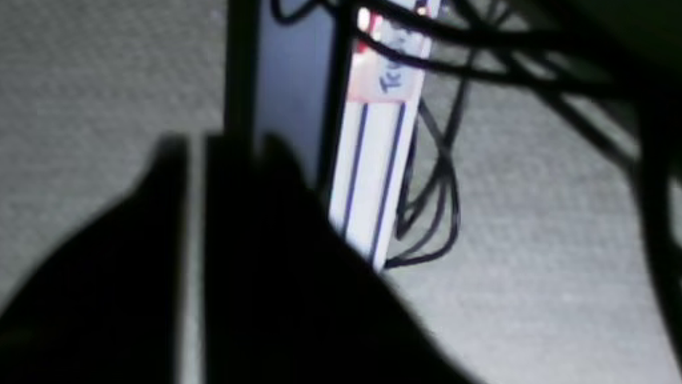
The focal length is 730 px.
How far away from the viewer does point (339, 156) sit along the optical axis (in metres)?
0.617

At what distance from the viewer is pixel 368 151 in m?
0.618

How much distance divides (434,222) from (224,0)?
0.302 metres

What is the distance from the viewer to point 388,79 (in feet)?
1.913

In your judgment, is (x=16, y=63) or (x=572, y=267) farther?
(x=572, y=267)

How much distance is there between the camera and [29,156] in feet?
2.076

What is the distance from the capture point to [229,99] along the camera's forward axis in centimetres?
63.1

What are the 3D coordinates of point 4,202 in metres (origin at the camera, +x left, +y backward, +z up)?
(0.322, -0.653, -0.008)

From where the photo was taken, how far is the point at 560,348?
871 mm

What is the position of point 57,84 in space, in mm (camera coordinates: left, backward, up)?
(244, -602, 93)

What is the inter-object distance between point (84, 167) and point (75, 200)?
3.9 cm

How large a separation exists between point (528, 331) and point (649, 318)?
0.132 meters

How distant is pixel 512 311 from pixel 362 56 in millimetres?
387

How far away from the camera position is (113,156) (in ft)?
2.123

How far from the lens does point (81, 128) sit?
62.7 cm

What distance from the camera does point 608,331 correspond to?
2.845 ft

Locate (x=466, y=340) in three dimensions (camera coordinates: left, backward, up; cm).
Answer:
(-13.8, -84.5, -17.0)

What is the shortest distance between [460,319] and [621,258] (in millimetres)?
174

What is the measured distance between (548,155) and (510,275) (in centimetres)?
14.5

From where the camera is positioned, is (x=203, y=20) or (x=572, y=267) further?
(x=572, y=267)
